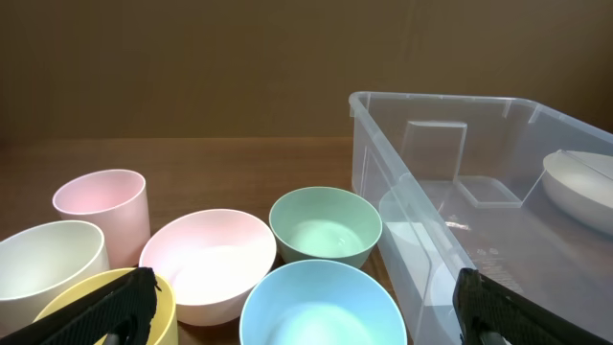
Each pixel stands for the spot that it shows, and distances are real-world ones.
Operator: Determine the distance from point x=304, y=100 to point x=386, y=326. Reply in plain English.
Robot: The distance is about 441 millimetres.
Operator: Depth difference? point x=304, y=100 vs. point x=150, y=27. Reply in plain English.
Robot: It's 94 millimetres farther away.
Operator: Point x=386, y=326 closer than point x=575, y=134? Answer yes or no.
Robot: yes
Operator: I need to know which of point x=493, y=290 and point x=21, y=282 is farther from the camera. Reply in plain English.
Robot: Point x=21, y=282 is deeper.
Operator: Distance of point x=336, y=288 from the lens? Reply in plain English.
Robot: About 273 millimetres.
